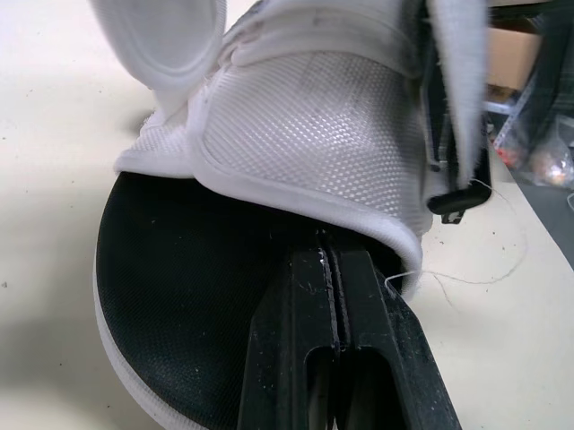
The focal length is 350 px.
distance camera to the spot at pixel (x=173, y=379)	7.9 centimeters.
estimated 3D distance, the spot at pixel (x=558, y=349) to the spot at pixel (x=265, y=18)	14.3 centimeters.
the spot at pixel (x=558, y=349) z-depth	11.8 centimeters.
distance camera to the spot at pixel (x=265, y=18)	10.4 centimeters.
